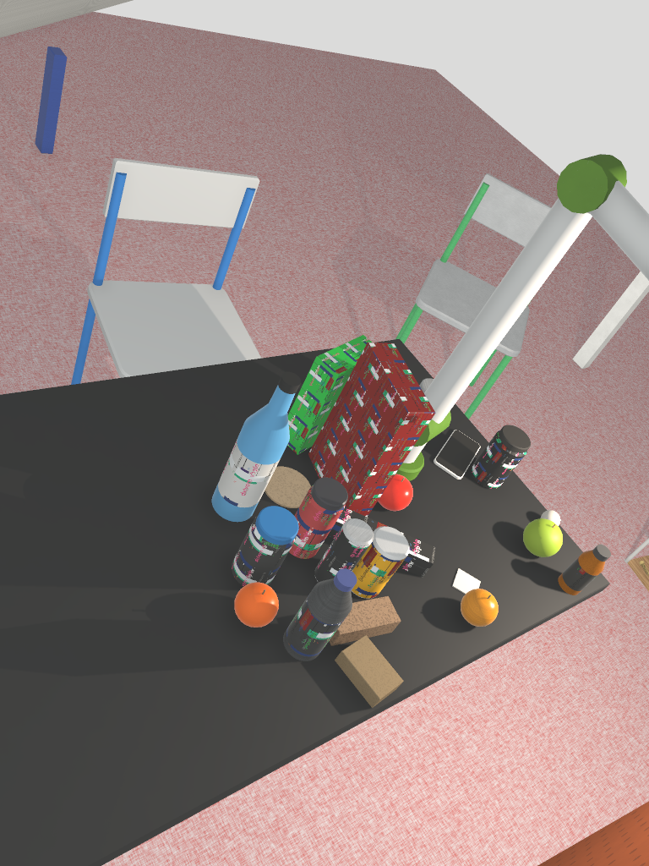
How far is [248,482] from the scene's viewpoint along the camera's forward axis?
4.055 feet

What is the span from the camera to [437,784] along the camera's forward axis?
2058 millimetres

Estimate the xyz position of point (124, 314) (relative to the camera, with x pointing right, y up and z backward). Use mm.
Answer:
(-568, 337, -2190)

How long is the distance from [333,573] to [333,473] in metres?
0.221

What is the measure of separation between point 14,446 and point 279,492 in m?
0.450

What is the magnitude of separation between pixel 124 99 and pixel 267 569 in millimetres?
3707

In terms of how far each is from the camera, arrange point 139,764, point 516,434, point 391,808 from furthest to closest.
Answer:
point 391,808
point 516,434
point 139,764

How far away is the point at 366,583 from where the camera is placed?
126.3 centimetres

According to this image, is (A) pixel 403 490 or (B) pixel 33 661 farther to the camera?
(A) pixel 403 490

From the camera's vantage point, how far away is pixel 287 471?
56.24 inches

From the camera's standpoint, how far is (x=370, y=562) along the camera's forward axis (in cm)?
123.8

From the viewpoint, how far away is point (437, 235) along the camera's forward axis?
14.500 ft

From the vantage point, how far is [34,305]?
276.2cm

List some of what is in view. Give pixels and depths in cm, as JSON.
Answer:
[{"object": "tile", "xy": [465, 582], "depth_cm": 140.4}, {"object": "bottle", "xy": [256, 454], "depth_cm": 119.4}]

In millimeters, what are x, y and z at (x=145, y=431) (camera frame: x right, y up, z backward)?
(-318, 2, -1371)

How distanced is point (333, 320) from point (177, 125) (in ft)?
5.279

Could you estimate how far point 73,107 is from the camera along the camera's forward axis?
3867mm

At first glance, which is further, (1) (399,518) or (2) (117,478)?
(1) (399,518)
